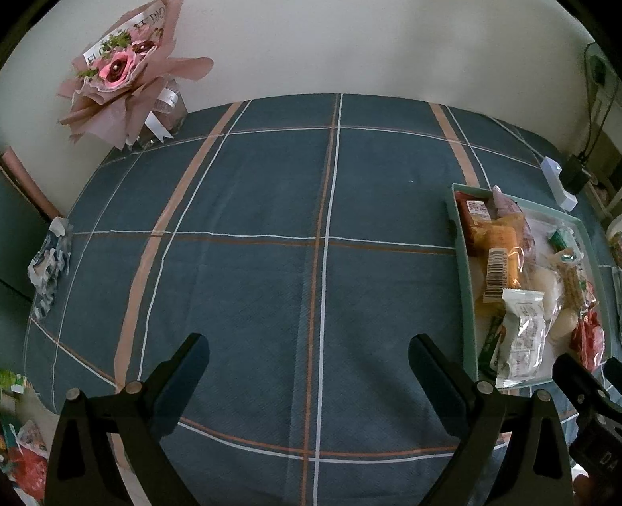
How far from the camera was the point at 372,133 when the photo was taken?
357 mm

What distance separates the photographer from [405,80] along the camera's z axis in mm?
396

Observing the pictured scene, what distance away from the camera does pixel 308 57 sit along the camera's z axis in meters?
0.387

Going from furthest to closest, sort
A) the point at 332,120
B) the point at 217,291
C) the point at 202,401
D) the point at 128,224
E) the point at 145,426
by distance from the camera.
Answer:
the point at 332,120, the point at 128,224, the point at 217,291, the point at 202,401, the point at 145,426

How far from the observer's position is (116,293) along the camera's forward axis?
251 mm

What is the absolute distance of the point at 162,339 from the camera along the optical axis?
218 mm

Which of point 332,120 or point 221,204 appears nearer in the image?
point 221,204

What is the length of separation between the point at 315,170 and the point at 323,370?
24.8 cm

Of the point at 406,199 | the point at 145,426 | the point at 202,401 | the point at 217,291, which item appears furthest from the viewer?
the point at 406,199

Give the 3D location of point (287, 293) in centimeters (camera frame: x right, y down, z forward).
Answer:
(-2.3, 3.9, 23.5)

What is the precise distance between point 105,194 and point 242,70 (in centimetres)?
40.3

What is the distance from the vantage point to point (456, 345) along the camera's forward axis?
19.0cm

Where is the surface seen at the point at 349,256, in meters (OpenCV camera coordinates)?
(0.039, 0.003, 0.249)

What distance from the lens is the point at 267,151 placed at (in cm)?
35.3

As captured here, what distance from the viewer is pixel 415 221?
0.264 metres

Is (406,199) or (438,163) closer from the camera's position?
(406,199)

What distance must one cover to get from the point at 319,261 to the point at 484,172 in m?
0.306

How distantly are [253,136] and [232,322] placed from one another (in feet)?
1.035

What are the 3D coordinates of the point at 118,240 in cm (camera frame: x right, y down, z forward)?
(-30.7, -2.4, 30.0)

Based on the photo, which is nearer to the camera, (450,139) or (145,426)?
(145,426)

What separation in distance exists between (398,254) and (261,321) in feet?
0.507

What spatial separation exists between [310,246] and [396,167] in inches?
6.75

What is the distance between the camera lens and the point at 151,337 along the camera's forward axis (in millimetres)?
219
